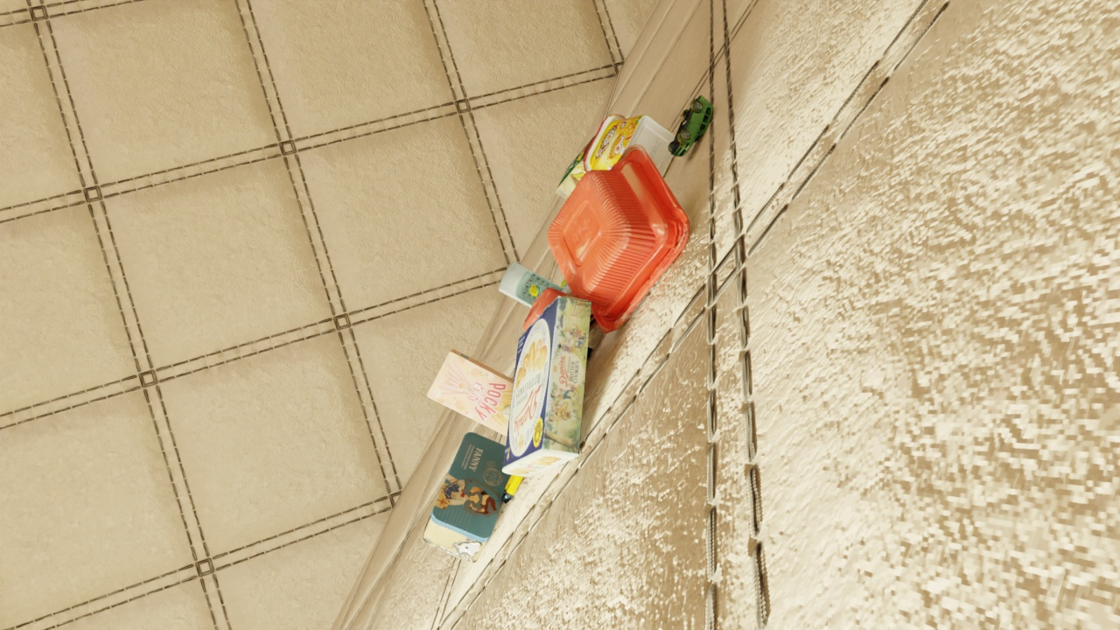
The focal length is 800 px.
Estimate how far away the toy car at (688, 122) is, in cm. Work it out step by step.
Edge pixels: (706, 99), (674, 156)
Actual span ≈ 9.0 cm
Span in the image = sqrt((706 - 674)^2 + (156 - 99)^2) = 65 px
Depth = focal length * actual span / span in the image = 800 * 9.0 / 65 = 110.8 cm
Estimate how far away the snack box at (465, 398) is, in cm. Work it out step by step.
Edge pixels: (436, 375), (509, 412)
Actual span ≈ 13.2 cm
Span in the image = sqrt((509 - 436)^2 + (412 - 375)^2) = 82 px
Depth = focal length * actual span / span in the image = 800 * 13.2 / 82 = 128.8 cm
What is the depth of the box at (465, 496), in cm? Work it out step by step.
Edge pixels: (494, 441), (448, 553)
Actual span ≈ 16.8 cm
Span in the image = sqrt((494 - 448)^2 + (553 - 441)^2) = 121 px
Depth = focal length * actual span / span in the image = 800 * 16.8 / 121 = 111.1 cm
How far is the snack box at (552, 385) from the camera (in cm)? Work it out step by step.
Edge pixels: (559, 295), (540, 473)
Actual span ≈ 21.3 cm
Span in the image = sqrt((559 - 540)^2 + (473 - 295)^2) = 179 px
Depth = focal length * actual span / span in the image = 800 * 21.3 / 179 = 95.2 cm
